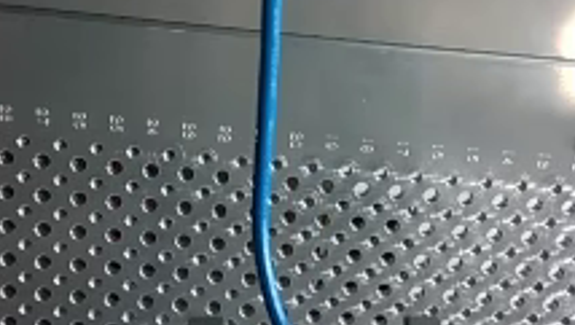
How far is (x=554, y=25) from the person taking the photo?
43.8 centimetres

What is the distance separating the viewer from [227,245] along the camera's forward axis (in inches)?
18.37

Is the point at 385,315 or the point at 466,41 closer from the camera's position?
the point at 466,41

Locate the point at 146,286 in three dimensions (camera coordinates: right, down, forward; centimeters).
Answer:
(-8.3, 7.3, 47.2)

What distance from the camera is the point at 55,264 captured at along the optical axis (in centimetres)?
47.0

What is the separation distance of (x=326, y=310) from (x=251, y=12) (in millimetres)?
176

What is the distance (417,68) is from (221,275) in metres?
0.16

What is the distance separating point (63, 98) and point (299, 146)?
0.13 metres

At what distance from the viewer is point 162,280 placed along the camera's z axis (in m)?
0.47

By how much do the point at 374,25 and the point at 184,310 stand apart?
0.20 m

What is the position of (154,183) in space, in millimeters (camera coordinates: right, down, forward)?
(-75, 12, 459)

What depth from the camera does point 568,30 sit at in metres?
0.44

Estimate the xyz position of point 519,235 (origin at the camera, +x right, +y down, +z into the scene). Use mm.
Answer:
(134, 42, 463)

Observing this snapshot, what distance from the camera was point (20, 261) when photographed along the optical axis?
18.51 inches

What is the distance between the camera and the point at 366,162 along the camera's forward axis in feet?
1.49

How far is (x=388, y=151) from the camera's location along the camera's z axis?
1.488 ft

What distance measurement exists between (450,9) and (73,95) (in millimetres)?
207

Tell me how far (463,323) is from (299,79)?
0.17m

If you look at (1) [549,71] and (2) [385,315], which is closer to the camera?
(1) [549,71]

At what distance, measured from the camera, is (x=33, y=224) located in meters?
0.47

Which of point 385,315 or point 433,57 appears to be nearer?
point 433,57
